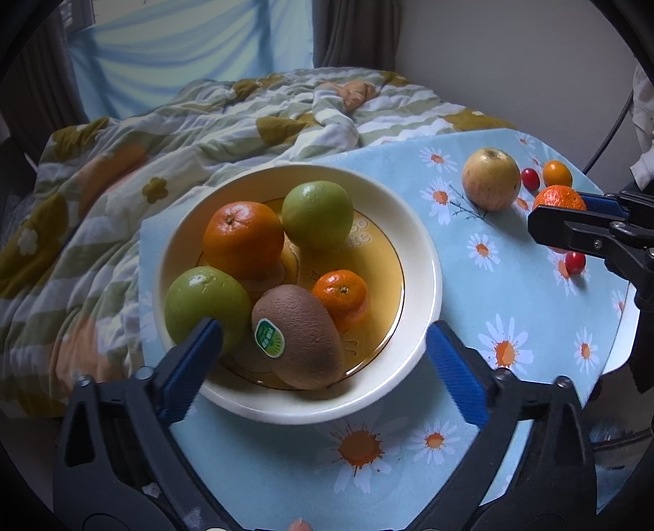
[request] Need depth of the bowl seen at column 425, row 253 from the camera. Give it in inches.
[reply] It's 6.6 in away.
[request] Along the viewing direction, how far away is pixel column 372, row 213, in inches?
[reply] The depth is 8.2 in.
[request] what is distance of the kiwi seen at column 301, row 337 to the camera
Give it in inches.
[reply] Estimated at 4.8 in.
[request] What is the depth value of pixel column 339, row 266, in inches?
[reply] It's about 7.4 in away.
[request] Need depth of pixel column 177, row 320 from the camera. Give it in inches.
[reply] Estimated at 4.5 in.
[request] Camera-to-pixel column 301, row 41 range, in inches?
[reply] Around 41.9 in.
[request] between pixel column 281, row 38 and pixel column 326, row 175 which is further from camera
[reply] Pixel column 281, row 38.
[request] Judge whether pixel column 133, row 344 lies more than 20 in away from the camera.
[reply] nope
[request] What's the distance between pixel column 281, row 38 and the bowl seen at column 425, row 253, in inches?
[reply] Roughly 57.8 in.
